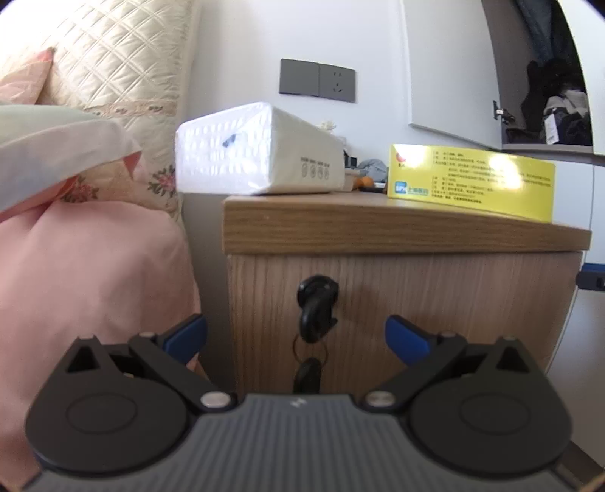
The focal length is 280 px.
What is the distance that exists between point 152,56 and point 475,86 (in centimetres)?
80.0

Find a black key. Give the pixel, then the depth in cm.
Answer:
(316,307), 12.4 cm

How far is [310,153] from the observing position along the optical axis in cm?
19.8

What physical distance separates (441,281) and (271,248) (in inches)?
4.48

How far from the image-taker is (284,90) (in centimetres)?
51.9

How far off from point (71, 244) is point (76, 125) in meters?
0.12

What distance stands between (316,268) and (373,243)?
32 millimetres

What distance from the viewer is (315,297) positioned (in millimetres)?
128

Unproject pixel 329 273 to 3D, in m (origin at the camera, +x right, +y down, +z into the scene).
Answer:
(0.015, 0.012, 0.149)

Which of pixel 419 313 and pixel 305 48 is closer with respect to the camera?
pixel 419 313

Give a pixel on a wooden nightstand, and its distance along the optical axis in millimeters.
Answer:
[435,288], 167 millimeters

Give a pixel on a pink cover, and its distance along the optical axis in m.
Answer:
(95, 284), 0.139 m

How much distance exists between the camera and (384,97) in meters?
0.57

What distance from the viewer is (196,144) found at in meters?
0.18

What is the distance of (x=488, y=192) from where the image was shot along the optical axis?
0.646 feet

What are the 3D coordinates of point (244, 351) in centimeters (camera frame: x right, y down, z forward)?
(-3.3, 5.8, 15.4)

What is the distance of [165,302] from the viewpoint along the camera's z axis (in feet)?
0.80

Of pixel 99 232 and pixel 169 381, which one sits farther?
pixel 99 232

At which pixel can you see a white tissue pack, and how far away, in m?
(261, 151), 0.157 m

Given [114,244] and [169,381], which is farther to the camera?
[114,244]

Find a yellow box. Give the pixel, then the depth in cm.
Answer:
(473, 180), 20.3 cm

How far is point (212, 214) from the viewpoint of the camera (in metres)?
0.55
